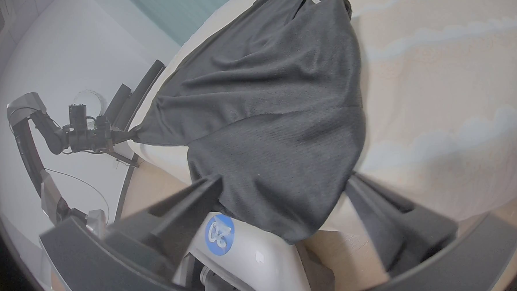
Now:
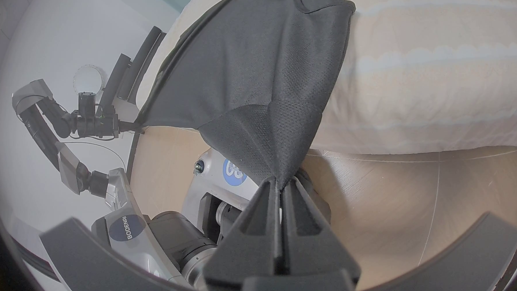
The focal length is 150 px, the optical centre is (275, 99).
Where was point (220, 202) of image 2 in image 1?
[203, 266]
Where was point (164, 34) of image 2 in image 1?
[165, 67]
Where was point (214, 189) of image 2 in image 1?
[197, 253]
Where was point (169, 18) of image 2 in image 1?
[171, 51]
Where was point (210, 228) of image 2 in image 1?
[194, 285]
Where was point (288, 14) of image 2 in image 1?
[271, 60]
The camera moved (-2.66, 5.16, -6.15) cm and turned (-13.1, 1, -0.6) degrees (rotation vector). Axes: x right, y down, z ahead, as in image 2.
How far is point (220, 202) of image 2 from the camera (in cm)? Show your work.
Same point in image 1: (203, 266)
Lens distortion: too large to triangulate
Estimated depth ≈ 40.5 cm
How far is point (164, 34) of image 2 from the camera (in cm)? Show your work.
Same point in image 1: (165, 67)
Lens distortion: too large to triangulate
Estimated depth ≈ 192.6 cm
